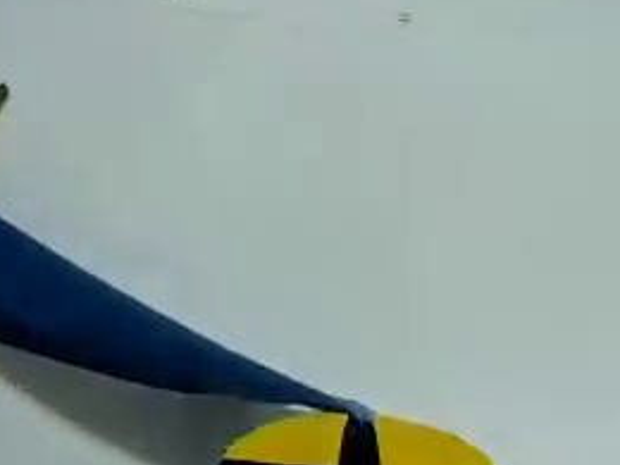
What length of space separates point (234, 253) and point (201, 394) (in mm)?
77

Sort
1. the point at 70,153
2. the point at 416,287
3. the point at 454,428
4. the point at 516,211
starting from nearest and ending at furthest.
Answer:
the point at 454,428 → the point at 416,287 → the point at 516,211 → the point at 70,153

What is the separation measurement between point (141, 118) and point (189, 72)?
5.7cm

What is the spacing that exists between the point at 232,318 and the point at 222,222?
0.057 meters

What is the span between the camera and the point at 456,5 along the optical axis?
41.3cm

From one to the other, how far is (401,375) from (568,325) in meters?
0.088

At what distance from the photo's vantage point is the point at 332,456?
3.50 inches

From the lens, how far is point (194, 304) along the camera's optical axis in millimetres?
237

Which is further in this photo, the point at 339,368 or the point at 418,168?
the point at 418,168

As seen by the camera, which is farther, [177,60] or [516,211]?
[177,60]

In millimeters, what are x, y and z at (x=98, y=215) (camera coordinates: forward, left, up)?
(271, 121, 8)

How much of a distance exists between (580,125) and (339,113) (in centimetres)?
17.1

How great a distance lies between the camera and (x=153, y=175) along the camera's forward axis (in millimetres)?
288

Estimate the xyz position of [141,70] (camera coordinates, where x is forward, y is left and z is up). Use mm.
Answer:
(357, 131, 121)

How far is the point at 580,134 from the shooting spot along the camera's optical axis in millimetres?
305

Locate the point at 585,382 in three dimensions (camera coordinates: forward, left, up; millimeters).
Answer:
(202, -126, -73)

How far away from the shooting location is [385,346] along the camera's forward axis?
8.71 inches

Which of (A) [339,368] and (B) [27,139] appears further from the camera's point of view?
(B) [27,139]

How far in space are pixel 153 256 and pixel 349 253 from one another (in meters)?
0.101

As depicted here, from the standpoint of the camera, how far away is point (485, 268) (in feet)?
0.801

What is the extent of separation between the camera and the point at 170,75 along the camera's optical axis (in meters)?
0.350

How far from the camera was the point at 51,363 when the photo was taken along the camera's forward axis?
0.213 m

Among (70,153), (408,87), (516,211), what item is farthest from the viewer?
(408,87)
